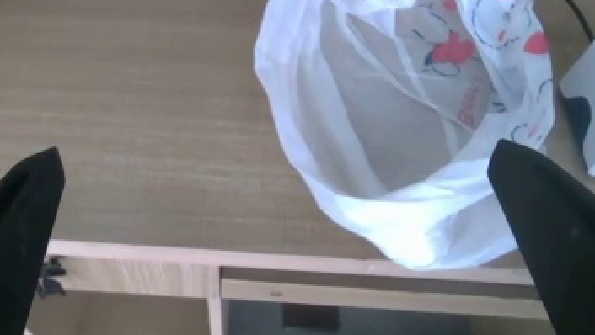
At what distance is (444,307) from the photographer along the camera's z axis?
1.923 ft

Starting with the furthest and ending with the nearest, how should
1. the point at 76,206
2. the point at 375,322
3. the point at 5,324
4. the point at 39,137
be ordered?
1. the point at 375,322
2. the point at 39,137
3. the point at 76,206
4. the point at 5,324

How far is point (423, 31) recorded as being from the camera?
1.963 feet

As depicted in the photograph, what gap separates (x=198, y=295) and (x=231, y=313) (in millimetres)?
603

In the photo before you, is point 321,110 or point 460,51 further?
point 460,51

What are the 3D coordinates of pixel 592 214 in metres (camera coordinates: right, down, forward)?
(0.053, 0.009, 0.106)

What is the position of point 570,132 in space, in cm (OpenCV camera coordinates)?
(25.1, -3.2, 54.8)

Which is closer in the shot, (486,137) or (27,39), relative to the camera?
(486,137)

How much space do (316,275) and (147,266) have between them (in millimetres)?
159

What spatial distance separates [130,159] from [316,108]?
172 millimetres

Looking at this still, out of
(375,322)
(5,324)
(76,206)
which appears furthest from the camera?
(375,322)

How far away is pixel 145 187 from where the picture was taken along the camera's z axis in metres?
0.456

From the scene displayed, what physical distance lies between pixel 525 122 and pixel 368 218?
0.531 feet

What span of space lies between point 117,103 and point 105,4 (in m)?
0.145

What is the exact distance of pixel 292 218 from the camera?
0.458 metres

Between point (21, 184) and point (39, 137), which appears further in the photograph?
point (39, 137)

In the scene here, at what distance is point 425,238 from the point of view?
410 mm

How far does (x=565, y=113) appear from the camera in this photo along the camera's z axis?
558 millimetres

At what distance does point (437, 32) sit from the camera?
0.594m

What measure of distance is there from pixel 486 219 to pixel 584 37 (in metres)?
0.300

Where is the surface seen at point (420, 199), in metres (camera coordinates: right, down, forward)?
(0.084, 0.023, 0.393)

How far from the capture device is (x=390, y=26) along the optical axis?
23.51 inches

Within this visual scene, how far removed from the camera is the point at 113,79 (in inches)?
20.49
